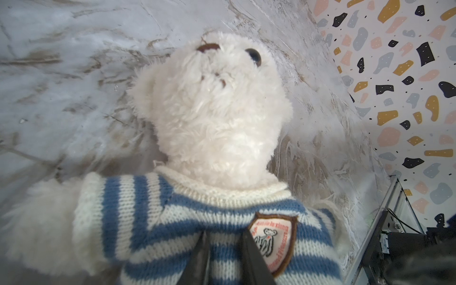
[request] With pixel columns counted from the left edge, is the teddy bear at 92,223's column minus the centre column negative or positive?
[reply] Negative
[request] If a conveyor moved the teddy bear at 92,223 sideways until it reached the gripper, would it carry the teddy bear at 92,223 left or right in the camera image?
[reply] Right
